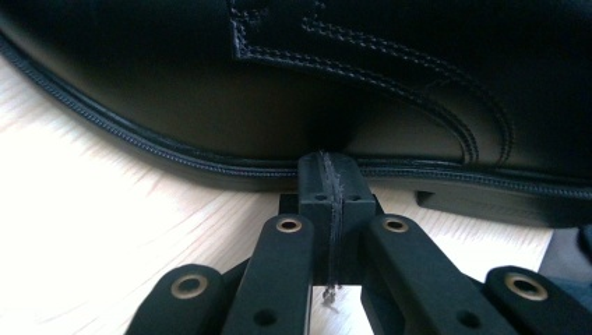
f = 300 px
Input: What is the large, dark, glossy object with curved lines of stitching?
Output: It is a black leather shoe.
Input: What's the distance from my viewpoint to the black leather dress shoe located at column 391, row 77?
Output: 9.8 cm
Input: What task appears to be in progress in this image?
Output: Gripping or handling a shoe
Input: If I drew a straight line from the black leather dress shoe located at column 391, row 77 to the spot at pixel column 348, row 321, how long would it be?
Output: 8.3 cm
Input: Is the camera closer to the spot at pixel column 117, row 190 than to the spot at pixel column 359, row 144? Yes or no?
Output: No
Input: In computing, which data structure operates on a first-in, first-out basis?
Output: A queue
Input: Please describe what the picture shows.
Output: A black robotic gripper is positioned at the edge of a black leather shoe resting on a light wooden surface.
